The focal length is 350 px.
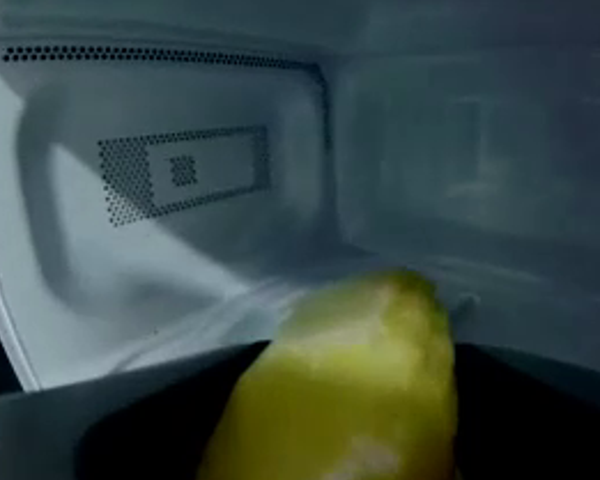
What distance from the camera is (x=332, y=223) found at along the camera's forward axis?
0.294m

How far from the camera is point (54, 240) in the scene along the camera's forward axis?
16.0 cm

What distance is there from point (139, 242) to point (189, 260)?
0.112 feet

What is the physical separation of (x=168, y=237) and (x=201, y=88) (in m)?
0.095

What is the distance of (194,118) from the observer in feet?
0.688

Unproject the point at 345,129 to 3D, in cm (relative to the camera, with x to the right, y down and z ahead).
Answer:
(3.6, -9.0, 27.4)

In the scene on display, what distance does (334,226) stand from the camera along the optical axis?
11.59 inches

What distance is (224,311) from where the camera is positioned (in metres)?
0.219

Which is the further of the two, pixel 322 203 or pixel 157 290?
pixel 322 203

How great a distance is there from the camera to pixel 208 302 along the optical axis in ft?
0.728

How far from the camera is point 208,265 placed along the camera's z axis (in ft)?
0.753

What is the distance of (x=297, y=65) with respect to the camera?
25.5 centimetres

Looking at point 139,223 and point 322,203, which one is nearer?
point 139,223

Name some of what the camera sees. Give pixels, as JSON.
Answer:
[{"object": "yellow corn", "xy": [334, 458]}]

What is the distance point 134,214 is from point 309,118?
15.3 cm

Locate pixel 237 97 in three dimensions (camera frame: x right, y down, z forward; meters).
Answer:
(-0.046, -0.097, 0.230)

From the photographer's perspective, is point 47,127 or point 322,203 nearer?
point 47,127
